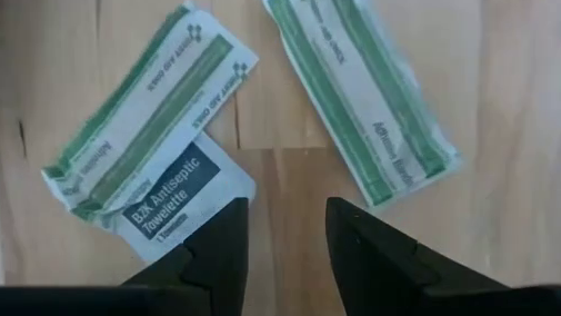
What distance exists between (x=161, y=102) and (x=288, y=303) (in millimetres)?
86

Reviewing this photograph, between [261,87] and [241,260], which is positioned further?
[261,87]

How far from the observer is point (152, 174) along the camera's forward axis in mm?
121

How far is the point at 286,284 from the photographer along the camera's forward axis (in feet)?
0.438

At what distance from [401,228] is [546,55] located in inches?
2.96

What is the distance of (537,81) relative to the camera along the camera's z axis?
0.126 metres

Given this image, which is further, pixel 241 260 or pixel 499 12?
pixel 499 12

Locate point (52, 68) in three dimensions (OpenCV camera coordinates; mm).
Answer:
(-81, -32, 122)

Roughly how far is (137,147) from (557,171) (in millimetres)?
145

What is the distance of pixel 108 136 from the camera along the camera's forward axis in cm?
12.0

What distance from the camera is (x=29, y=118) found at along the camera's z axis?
124mm

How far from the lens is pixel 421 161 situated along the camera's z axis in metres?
0.126

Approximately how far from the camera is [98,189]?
120 mm

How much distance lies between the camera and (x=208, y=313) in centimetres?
5.6

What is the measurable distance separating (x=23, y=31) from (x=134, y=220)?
7.8cm

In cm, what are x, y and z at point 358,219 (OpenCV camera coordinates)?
(1.9, 1.5, 8.9)
